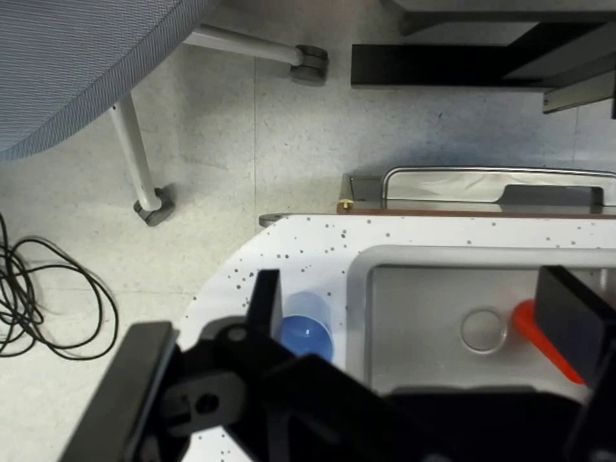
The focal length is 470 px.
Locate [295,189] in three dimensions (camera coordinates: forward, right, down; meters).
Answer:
(0.958, -0.025, -0.084)

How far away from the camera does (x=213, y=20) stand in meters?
0.922

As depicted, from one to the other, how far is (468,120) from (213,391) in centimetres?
89.9

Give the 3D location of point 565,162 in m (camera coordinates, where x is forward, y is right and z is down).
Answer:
(0.891, 0.500, -0.134)

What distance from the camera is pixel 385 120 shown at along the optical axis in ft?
3.006

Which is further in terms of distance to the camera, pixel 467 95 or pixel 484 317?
pixel 467 95

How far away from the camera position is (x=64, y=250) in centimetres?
103.4

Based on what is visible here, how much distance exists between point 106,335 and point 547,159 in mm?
992

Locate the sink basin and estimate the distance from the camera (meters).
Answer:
(421, 321), 0.430 meters

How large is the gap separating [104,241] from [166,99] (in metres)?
0.327

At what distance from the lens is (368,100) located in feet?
3.000

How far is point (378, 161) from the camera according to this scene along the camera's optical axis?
930mm

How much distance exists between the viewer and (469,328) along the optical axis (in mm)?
425

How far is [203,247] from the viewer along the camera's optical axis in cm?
99.8

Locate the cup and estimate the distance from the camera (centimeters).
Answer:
(307, 335), 30.3 centimeters

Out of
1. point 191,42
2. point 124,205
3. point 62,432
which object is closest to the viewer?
point 191,42

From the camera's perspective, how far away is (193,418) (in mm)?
101

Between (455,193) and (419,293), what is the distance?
0.390ft

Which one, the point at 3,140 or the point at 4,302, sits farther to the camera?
the point at 4,302
